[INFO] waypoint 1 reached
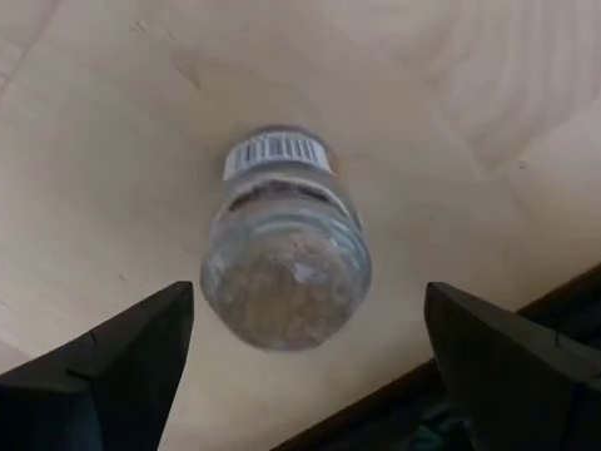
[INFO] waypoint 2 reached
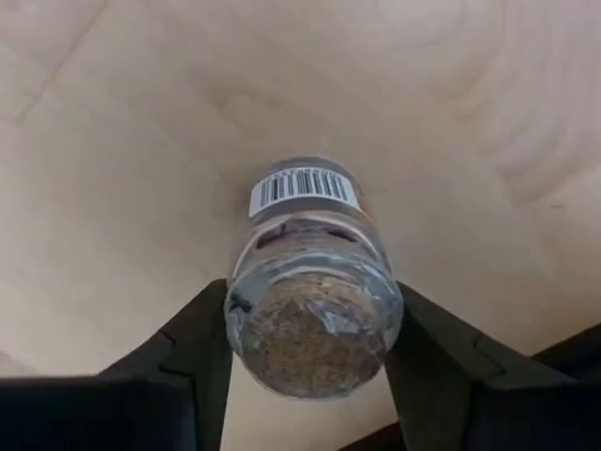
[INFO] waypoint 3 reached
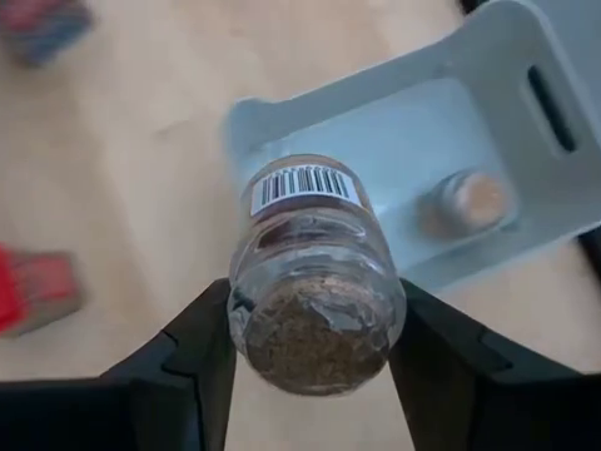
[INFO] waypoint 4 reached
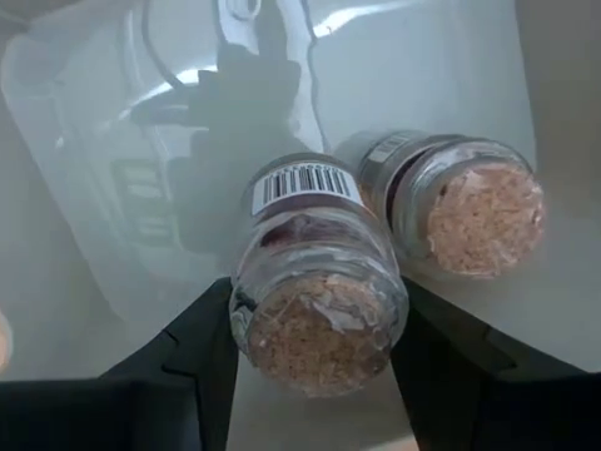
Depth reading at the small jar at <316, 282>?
75 mm
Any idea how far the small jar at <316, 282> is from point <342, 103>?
92 mm
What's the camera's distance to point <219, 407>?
81 mm
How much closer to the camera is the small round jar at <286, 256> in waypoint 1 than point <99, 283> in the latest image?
75 mm
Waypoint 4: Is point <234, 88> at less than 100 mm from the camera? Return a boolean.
false
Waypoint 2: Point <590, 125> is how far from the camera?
118 mm
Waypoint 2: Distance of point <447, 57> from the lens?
107 mm
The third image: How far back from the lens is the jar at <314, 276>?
77 mm
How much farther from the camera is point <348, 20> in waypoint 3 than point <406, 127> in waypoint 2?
201 mm
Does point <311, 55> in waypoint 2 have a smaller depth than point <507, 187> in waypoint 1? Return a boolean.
true
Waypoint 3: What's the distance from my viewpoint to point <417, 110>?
310 mm
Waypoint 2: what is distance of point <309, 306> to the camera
78 mm
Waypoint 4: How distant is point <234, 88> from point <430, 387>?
112 mm
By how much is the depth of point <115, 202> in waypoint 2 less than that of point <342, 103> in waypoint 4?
24 mm
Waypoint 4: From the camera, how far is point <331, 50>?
143 mm
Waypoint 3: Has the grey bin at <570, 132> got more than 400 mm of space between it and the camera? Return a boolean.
false
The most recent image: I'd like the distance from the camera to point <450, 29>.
146 mm
